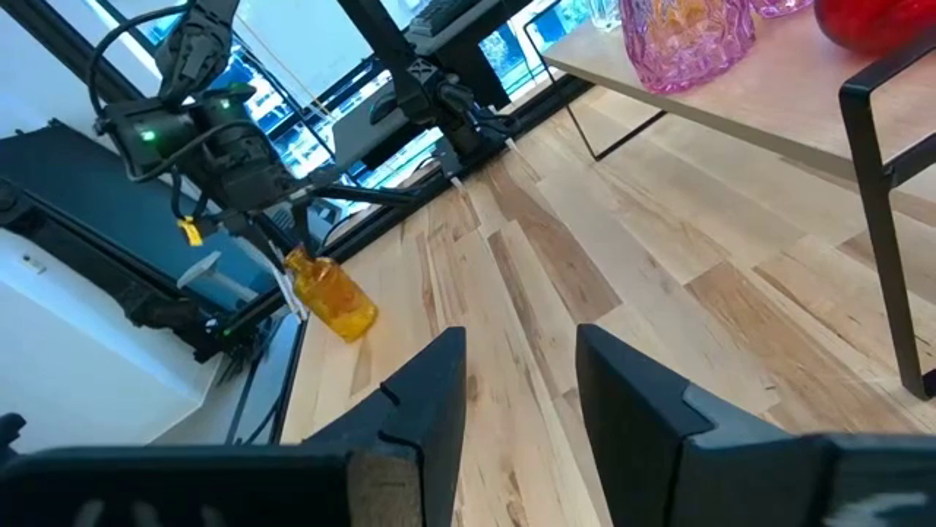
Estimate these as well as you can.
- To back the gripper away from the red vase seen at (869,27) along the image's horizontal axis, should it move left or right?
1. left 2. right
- 1. left
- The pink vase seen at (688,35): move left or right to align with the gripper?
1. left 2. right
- 1. left
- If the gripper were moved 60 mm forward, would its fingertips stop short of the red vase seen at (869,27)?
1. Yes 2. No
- 1. Yes
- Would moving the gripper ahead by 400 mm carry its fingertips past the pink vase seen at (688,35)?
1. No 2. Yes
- 2. Yes
